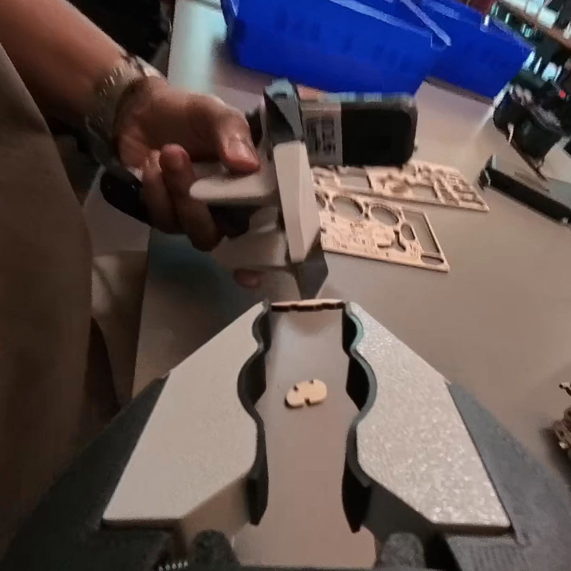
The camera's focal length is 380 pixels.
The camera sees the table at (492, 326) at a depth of 32.9 centimeters.
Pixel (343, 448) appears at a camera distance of 20.9 centimeters.
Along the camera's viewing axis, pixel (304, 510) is 17.9 centimeters out.
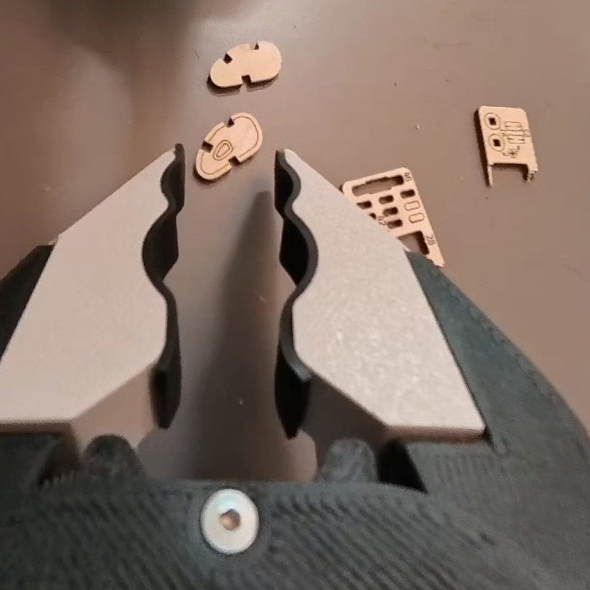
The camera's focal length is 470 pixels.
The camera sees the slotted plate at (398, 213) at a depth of 17.1 centimeters.
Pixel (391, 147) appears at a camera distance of 17.6 centimeters.
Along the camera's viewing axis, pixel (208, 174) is 15.0 centimeters out.
